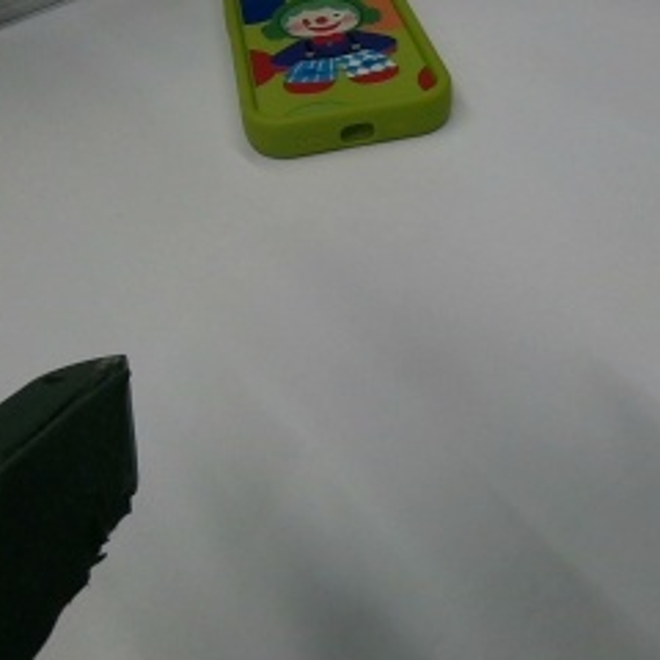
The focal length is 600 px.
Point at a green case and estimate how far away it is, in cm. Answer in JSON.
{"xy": [342, 78], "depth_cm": 21.7}
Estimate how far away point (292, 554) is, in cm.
12.8
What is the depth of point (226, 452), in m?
0.143
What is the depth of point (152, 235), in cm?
19.1
